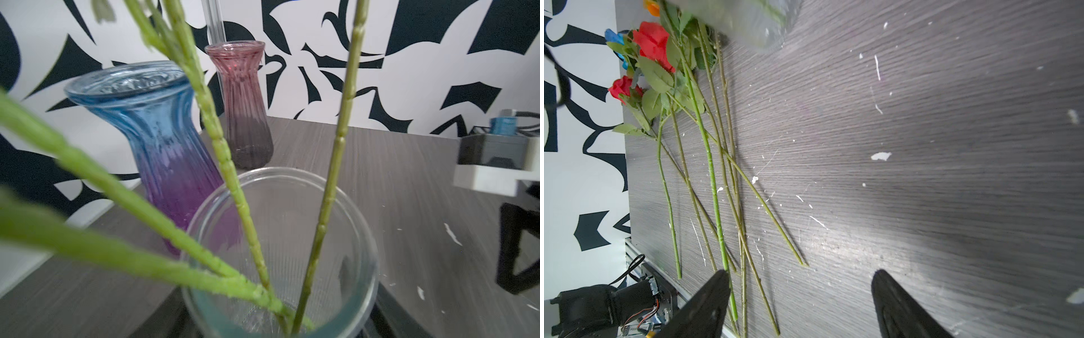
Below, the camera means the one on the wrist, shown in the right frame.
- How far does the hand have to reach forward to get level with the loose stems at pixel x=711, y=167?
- 16.5cm forward.
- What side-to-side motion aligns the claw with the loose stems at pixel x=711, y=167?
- Approximately 11.7cm left.
